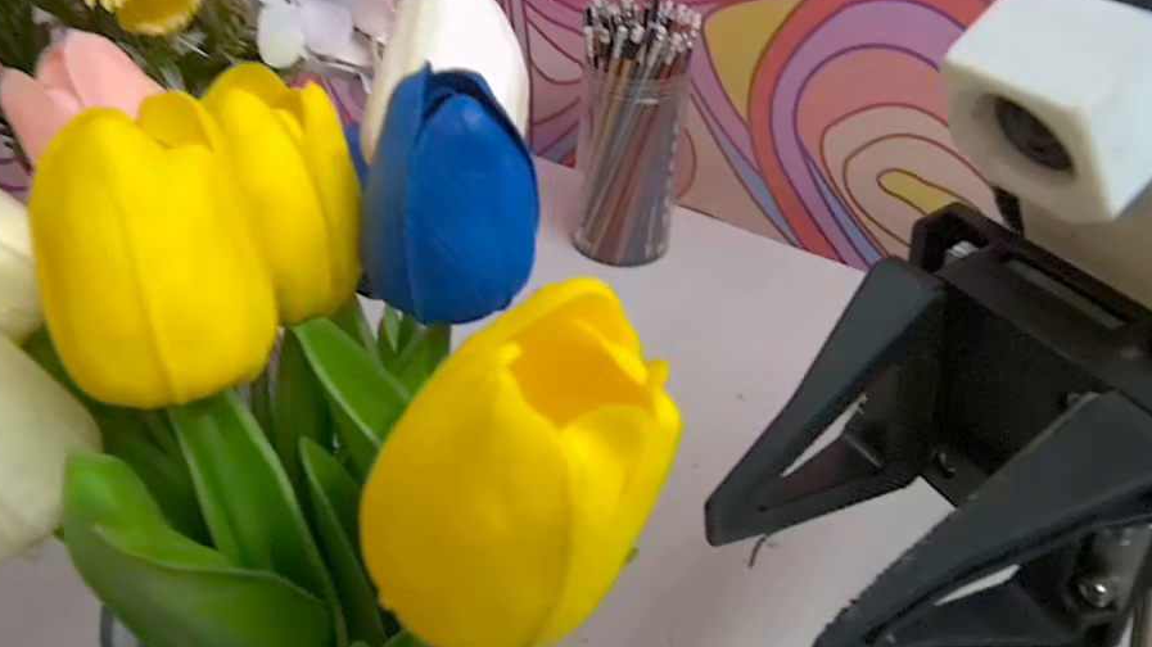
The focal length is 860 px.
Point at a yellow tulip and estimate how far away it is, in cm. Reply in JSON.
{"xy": [519, 475], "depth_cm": 8.5}
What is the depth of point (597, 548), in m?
0.09
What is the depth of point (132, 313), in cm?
12.5
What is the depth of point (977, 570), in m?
0.18
